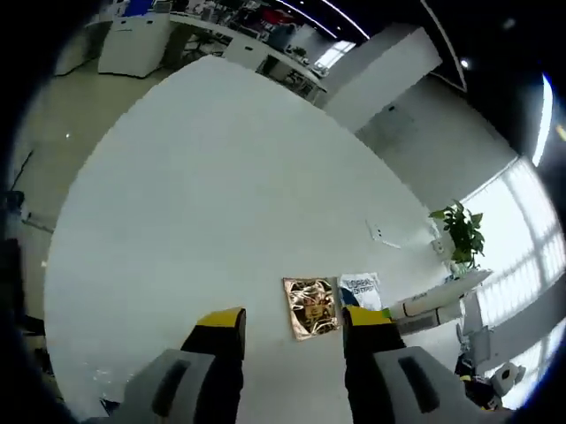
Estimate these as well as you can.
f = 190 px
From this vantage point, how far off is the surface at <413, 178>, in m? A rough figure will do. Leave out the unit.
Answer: 2.19
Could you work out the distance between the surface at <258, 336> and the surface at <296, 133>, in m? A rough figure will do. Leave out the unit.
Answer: 0.38
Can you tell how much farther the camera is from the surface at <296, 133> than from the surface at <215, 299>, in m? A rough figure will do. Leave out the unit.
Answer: 0.25
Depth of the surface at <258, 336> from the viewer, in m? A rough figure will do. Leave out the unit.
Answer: 0.13
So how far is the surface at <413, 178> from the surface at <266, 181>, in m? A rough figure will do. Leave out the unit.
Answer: 2.70
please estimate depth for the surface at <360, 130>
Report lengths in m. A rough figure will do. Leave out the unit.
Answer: 2.98
